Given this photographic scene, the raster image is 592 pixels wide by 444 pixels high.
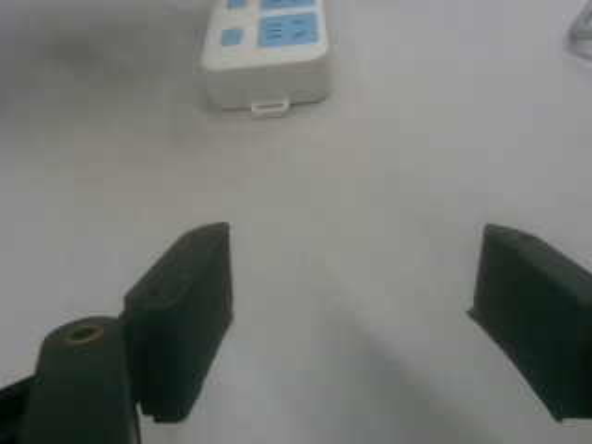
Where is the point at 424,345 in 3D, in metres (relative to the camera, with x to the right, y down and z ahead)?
(0.048, 0.046, 0.148)

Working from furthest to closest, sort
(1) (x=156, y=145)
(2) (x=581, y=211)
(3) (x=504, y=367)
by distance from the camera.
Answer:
(1) (x=156, y=145)
(2) (x=581, y=211)
(3) (x=504, y=367)

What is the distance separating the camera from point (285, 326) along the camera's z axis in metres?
0.158

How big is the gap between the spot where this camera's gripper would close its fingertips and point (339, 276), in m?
0.059

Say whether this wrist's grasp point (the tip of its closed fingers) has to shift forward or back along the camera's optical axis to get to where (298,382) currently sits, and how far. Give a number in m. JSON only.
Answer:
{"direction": "forward", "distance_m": 0.034}

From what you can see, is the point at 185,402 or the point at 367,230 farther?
the point at 367,230

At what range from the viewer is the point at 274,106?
0.229 metres

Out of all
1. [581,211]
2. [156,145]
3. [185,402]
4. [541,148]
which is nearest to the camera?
[185,402]

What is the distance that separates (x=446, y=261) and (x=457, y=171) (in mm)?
52

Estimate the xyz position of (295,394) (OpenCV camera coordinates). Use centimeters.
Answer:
(0.0, 6.2, 14.3)

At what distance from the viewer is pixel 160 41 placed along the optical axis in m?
0.286

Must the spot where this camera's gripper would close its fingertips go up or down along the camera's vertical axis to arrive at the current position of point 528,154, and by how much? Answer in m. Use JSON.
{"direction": "up", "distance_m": 0.040}

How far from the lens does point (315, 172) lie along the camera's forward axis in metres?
0.202

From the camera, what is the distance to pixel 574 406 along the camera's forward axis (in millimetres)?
71

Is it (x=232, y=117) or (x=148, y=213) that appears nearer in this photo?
(x=148, y=213)

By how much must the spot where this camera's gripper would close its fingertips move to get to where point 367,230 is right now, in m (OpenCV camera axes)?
(0.017, -0.003, 0.068)

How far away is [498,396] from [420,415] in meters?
0.028

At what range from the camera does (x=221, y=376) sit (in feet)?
0.492

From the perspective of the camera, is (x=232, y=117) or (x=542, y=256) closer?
(x=542, y=256)

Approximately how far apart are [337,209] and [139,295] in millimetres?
130

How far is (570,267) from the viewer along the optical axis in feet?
0.250

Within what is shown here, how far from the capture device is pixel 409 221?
180 mm

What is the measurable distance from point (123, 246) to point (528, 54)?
255 mm

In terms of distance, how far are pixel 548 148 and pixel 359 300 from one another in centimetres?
12.7

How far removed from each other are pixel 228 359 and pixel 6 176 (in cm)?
16.6

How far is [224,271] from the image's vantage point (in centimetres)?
9.0

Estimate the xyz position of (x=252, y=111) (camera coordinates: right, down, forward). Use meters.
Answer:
(-0.024, -0.062, 0.229)
